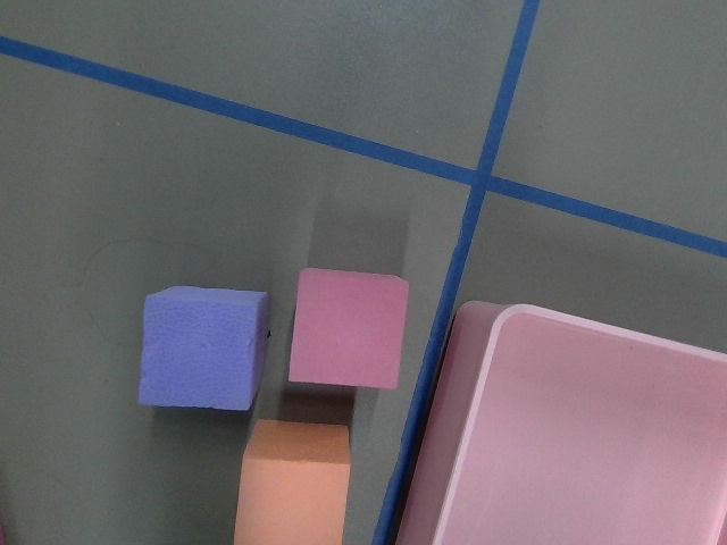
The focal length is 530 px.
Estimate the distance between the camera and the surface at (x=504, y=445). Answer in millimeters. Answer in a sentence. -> Along the camera's viewing axis, the surface at (x=504, y=445) is 349 mm out.
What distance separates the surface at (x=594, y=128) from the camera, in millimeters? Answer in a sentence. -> From the viewpoint of this photo, the surface at (x=594, y=128) is 346 mm away.
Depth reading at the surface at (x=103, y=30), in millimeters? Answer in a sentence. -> The estimated depth of the surface at (x=103, y=30) from the camera is 322 mm.
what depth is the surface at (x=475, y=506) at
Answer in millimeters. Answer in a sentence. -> Along the camera's viewing axis, the surface at (x=475, y=506) is 349 mm out.
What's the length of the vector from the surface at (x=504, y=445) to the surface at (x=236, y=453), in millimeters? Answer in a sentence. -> Between the surface at (x=504, y=445) and the surface at (x=236, y=453), the distance is 176 mm.
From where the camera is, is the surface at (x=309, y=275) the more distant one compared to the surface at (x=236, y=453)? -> No
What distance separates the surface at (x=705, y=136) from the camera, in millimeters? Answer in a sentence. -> Along the camera's viewing axis, the surface at (x=705, y=136) is 352 mm out.
